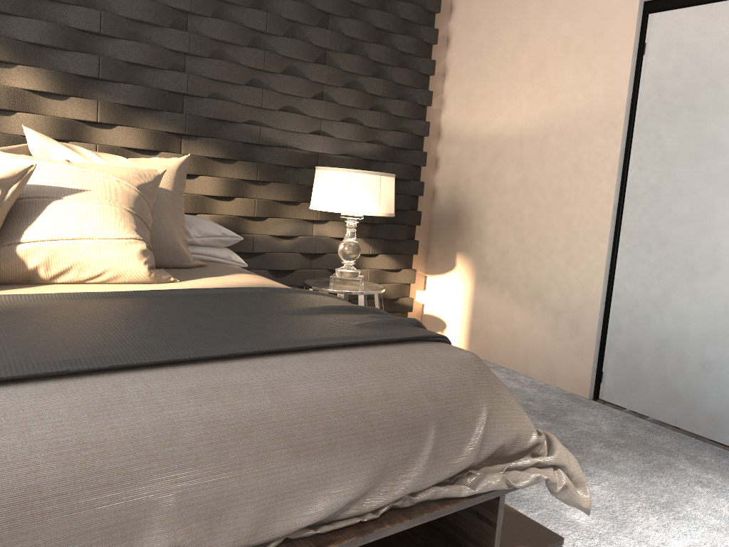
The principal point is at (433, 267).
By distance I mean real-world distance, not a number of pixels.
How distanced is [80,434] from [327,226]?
2767 mm

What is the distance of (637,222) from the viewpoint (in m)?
3.24

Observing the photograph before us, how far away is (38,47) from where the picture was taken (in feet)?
8.96

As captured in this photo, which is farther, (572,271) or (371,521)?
(572,271)

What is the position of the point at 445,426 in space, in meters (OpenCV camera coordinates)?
(0.03, 0.40, 1.58)

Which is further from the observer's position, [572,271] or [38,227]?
[572,271]

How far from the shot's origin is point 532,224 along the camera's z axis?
3710 millimetres

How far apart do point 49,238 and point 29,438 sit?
1.08 meters

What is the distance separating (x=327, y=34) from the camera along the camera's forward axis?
3589 mm

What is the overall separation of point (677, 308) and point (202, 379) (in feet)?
7.96

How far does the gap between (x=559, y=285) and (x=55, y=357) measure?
8.96ft

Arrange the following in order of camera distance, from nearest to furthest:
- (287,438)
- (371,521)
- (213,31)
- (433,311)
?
(287,438)
(371,521)
(213,31)
(433,311)

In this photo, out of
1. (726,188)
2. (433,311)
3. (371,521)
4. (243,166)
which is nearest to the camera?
(371,521)

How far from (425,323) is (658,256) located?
6.03 feet

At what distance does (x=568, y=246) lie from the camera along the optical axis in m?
3.51

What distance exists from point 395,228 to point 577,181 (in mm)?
1254

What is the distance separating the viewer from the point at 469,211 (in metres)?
4.12

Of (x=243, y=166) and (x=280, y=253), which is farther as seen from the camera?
(x=280, y=253)

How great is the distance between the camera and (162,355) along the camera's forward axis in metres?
1.35

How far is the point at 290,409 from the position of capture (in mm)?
1344

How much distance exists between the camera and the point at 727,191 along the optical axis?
2.88 metres

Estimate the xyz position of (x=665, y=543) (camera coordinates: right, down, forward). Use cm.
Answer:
(73, 87, 197)

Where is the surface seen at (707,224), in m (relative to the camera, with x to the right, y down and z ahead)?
(1.29, -0.20, 2.96)
